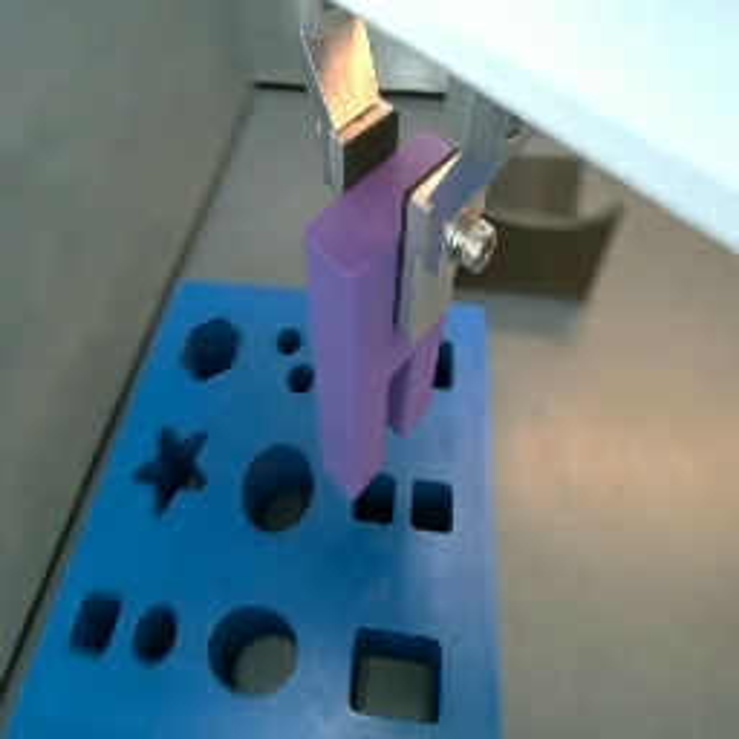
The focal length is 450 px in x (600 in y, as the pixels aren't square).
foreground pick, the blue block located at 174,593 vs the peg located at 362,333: The peg.
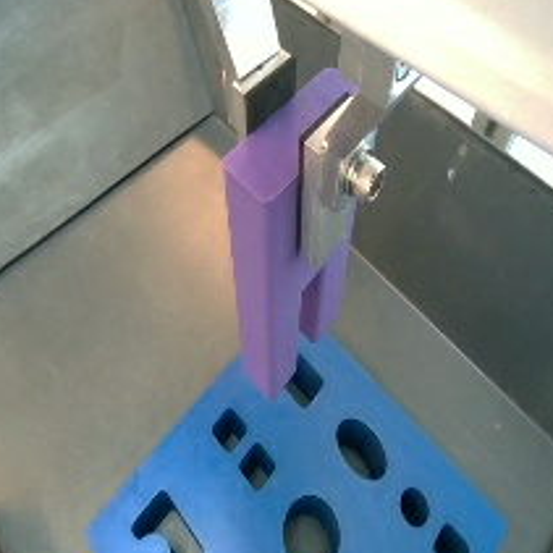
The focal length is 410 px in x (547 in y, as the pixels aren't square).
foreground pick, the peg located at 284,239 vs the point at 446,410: The peg located at 284,239.
